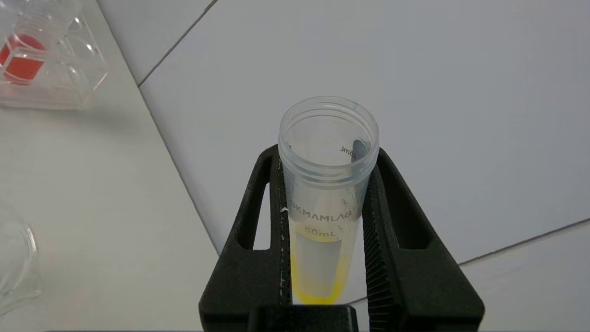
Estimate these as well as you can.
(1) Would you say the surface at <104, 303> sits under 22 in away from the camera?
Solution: Yes
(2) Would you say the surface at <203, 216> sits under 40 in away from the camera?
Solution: Yes
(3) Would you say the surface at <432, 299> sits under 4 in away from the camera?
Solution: Yes
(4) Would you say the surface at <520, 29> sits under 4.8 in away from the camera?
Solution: No
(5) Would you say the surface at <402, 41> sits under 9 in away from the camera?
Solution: No
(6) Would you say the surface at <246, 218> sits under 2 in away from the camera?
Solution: No
